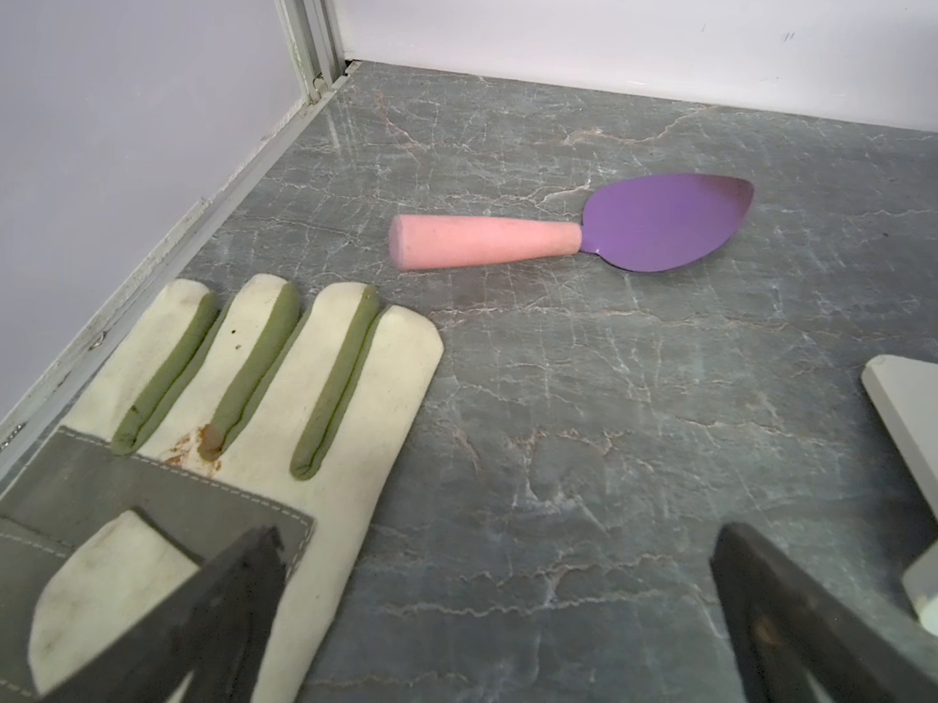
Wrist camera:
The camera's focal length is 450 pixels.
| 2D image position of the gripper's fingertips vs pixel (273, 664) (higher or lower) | Higher. |
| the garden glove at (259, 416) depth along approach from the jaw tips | 3 inches. |
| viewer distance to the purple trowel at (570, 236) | 10 inches. |
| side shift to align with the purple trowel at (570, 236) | Right 2 inches. |
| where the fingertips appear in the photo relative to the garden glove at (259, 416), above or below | Below. |
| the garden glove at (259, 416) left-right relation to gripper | Left. |
